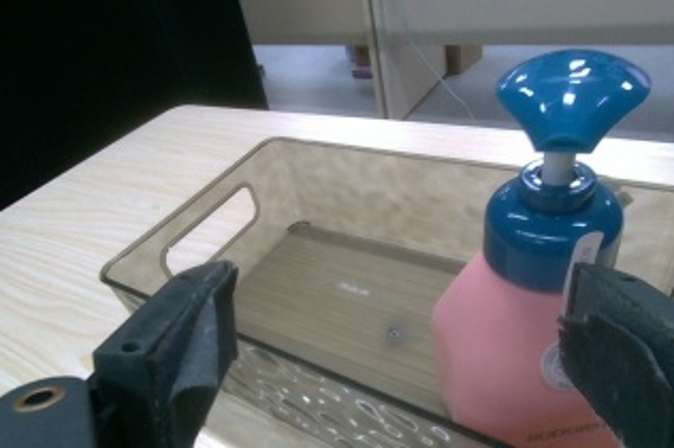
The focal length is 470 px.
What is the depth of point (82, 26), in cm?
104.9
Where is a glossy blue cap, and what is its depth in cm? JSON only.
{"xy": [570, 90], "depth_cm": 9.2}
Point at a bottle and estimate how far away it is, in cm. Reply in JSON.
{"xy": [510, 397], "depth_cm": 14.4}
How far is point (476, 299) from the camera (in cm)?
14.9
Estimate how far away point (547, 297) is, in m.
0.132
